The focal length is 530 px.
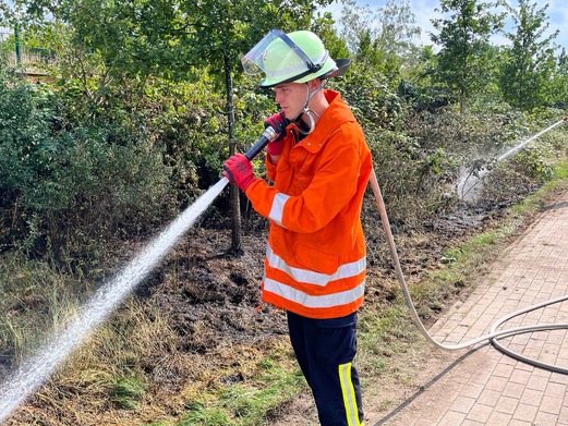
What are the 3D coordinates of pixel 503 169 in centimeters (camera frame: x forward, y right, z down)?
(1089, 442, -89)

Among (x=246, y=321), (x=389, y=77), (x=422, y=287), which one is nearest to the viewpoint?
(x=246, y=321)

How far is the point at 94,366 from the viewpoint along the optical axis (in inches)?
155

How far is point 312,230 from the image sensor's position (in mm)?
2279

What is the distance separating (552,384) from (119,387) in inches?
118

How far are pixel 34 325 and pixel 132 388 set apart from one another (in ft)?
3.54

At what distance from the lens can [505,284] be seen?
19.0ft

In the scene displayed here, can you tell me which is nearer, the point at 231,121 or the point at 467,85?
the point at 231,121

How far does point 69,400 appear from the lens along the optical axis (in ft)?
11.8

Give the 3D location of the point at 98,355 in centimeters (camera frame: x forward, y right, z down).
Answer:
(404, -142, 110)

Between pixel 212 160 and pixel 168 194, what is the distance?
630 millimetres

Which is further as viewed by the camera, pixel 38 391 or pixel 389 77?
pixel 389 77

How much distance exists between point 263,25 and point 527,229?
546 centimetres

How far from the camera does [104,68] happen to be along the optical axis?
20.1 ft

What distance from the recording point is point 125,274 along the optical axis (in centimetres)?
527

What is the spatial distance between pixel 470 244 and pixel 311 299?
5.44 m

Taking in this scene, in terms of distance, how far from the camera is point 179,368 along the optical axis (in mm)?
4041

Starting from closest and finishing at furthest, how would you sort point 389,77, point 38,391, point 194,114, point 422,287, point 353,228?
point 353,228, point 38,391, point 422,287, point 194,114, point 389,77

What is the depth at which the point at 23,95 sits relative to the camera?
5226 millimetres

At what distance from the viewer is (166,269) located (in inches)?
215

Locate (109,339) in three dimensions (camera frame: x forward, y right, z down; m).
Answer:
(4.16, -1.38, 1.00)

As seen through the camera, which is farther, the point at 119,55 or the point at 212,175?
the point at 212,175

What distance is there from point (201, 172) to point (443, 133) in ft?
19.2
